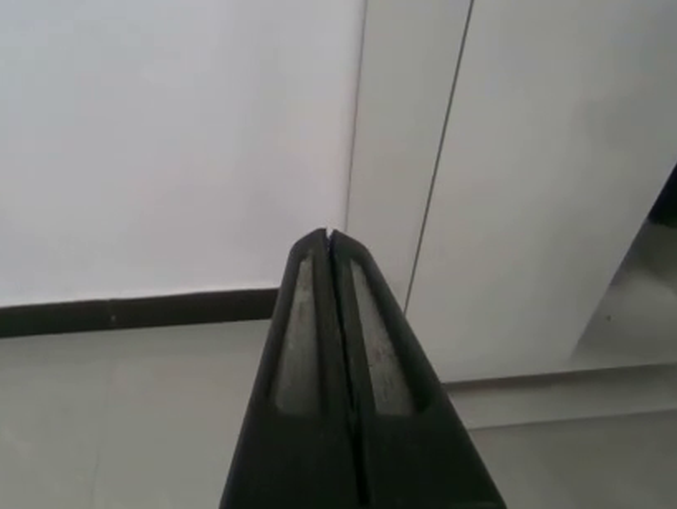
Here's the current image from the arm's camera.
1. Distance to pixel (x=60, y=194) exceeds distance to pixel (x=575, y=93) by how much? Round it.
0.25 metres
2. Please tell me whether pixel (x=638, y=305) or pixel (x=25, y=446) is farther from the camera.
pixel (x=638, y=305)
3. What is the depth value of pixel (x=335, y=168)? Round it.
0.83 metres
